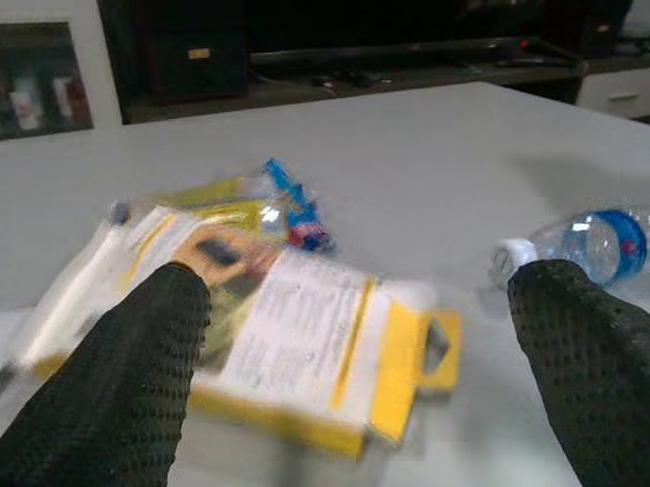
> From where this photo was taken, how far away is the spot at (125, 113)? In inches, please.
About 40.7in.
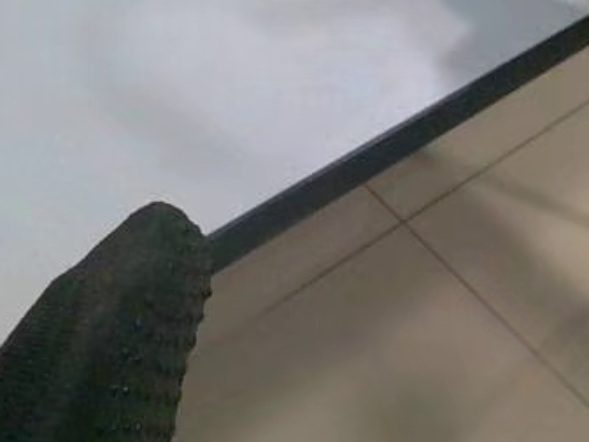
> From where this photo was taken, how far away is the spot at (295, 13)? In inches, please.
About 8.4in.
